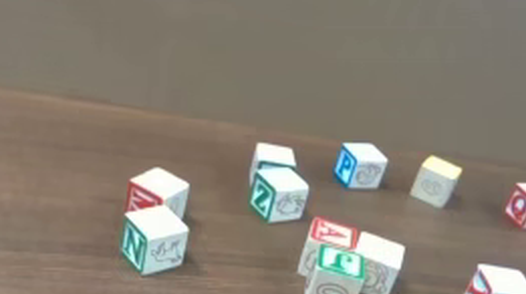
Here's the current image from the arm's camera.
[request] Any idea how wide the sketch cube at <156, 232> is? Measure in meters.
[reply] 0.040 meters
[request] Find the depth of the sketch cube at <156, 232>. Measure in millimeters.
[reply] 394 millimeters
